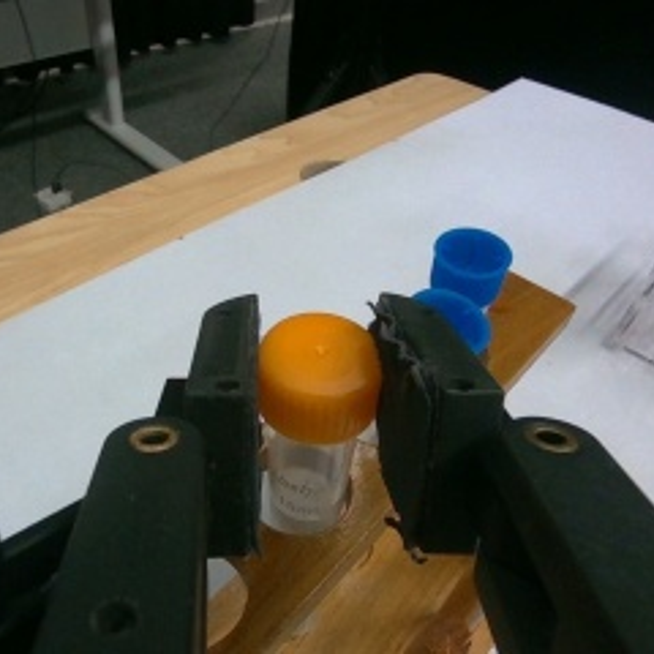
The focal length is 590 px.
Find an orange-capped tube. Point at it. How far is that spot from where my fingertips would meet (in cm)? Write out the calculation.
Where the fingertips would meet: pixel (315, 361), depth: about 11.2 cm
Orange-capped tube: pixel (320, 374), depth: about 8.7 cm
Forward = object depth - fingertip depth = 8.7 - 11.2 = -2.5 cm
Right of the fingertips: about -0.2 cm
Down from the fingertips: about 0.0 cm
Straight-line distance = sqrt(forward^2 + right^2 + down^2) = sqrt((-2.5)^2 + (-0.2)^2 + 0.0^2) = 2.5 cm
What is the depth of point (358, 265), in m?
0.325
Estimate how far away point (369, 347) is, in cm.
9.5
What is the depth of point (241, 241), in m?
0.336
